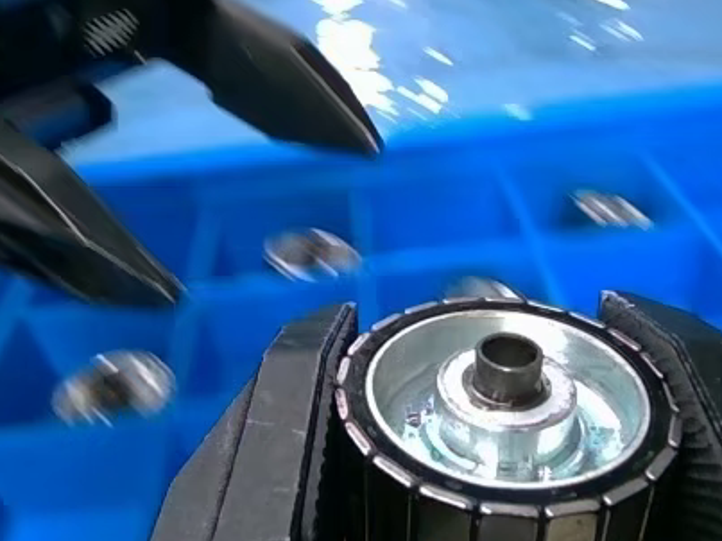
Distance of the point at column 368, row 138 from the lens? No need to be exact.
About 16 centimeters from the camera.
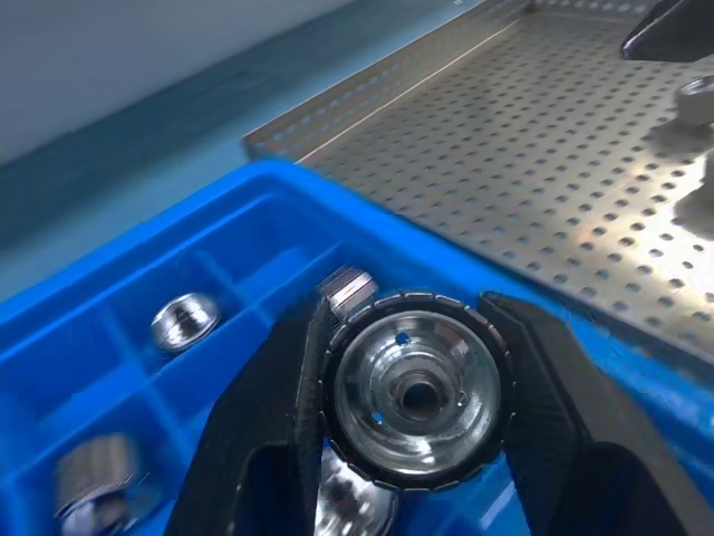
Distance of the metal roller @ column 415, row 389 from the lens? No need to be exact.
About 8 centimeters from the camera.
